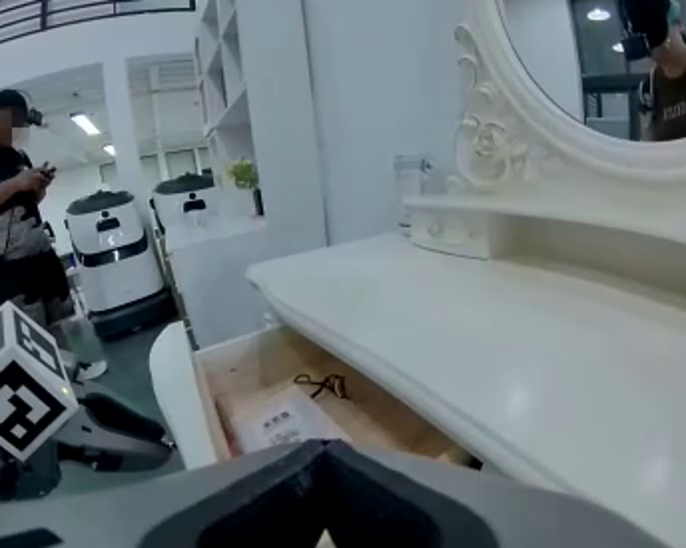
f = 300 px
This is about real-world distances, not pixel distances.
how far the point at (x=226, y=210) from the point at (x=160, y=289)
102.8cm
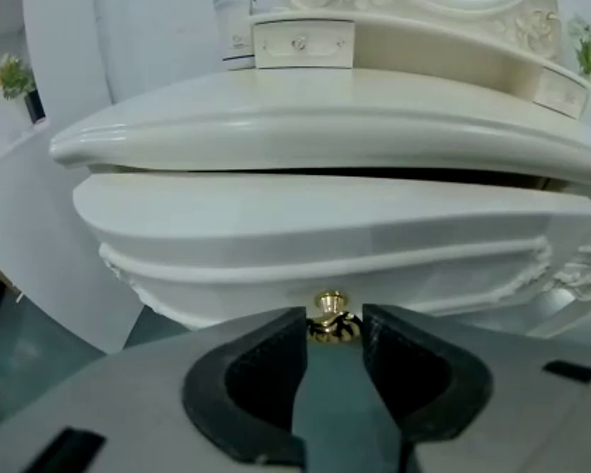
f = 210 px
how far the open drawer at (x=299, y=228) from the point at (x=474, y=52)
49.1cm
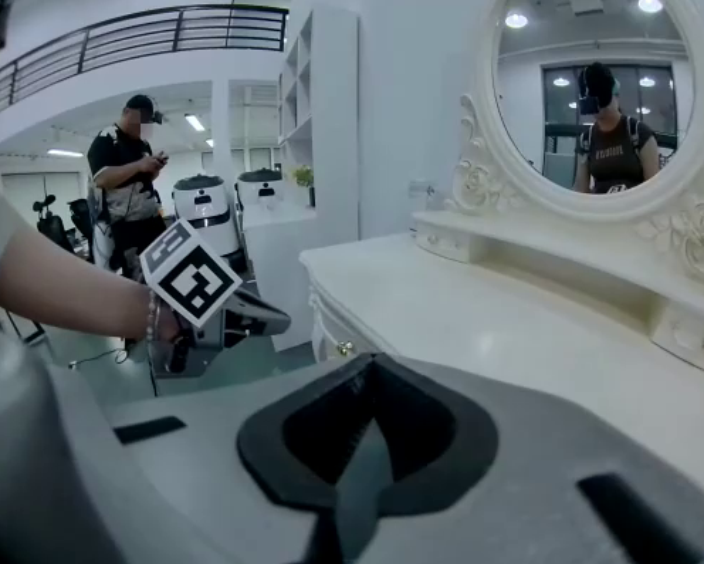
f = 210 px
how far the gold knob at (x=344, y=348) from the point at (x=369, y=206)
81.7cm
